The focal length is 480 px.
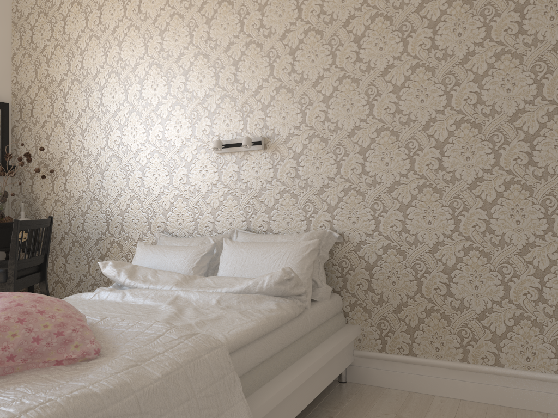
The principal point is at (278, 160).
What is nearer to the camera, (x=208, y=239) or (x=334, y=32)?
(x=334, y=32)

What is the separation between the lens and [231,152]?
277 cm

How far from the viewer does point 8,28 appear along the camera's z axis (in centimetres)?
381

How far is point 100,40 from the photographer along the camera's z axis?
11.0 ft

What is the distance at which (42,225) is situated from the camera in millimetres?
2918

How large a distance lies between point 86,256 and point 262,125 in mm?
1623

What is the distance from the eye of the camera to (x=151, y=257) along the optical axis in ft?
8.58

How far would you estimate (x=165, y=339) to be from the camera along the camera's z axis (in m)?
1.40

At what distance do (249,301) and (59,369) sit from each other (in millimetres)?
854

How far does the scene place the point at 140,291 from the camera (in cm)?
220

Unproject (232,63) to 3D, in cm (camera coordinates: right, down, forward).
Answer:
(-27, -57, 282)

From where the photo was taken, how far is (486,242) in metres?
2.13

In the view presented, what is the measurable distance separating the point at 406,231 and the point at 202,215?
121 cm

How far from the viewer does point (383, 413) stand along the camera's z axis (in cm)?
203

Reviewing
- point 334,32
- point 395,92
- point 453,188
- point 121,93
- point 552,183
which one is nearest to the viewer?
point 552,183

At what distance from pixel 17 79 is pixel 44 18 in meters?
0.53

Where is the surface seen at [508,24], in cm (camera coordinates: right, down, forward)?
(102, -61, 213)

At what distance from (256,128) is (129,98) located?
3.34ft

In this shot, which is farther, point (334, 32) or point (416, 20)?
point (334, 32)

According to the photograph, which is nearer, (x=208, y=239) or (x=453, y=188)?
(x=453, y=188)

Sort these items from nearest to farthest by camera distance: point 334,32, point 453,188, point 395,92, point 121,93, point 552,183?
point 552,183
point 453,188
point 395,92
point 334,32
point 121,93

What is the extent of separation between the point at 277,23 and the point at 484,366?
78.4 inches

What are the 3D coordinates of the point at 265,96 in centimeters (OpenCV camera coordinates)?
(-8, -36, 270)
